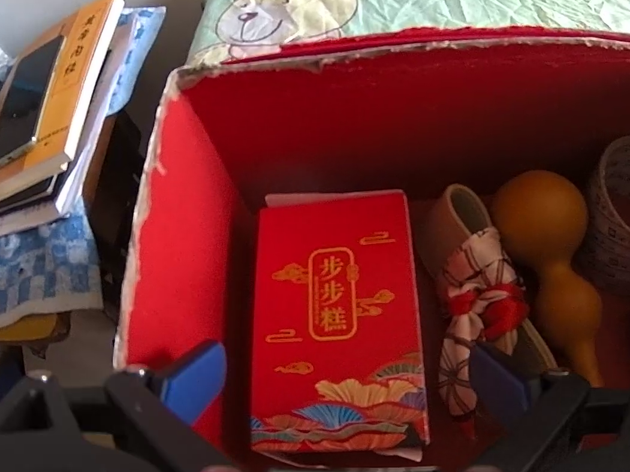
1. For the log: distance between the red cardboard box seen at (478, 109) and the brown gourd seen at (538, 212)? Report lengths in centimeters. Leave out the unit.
6.2
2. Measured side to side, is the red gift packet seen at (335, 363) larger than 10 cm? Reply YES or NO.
NO.
